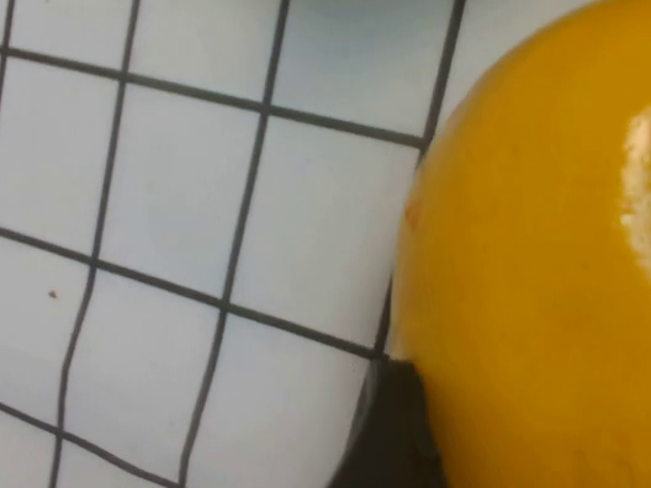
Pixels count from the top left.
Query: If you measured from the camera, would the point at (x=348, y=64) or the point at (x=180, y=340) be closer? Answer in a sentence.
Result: That would be the point at (x=348, y=64).
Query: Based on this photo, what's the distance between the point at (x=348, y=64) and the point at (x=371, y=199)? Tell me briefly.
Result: About 33 mm.
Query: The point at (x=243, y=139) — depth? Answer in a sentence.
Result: That's 197 mm.
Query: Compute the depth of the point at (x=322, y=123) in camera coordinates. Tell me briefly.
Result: 191 mm, roughly.
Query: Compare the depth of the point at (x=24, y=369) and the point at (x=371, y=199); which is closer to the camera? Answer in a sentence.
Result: It's the point at (x=371, y=199).
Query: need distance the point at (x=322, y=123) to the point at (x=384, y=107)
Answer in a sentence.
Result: That's roughly 19 mm.
